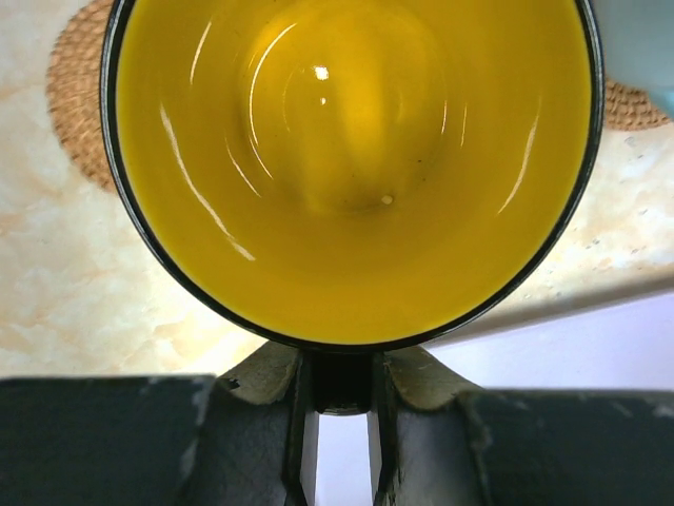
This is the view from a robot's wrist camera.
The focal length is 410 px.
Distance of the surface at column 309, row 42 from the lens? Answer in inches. 5.5 inches
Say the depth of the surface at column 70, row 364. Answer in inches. 9.9 inches
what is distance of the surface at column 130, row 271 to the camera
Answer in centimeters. 23.9 centimeters
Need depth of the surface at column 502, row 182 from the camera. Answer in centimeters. 10.3 centimeters
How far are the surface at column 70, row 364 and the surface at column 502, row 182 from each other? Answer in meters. 0.271 meters
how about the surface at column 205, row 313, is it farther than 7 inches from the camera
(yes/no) yes
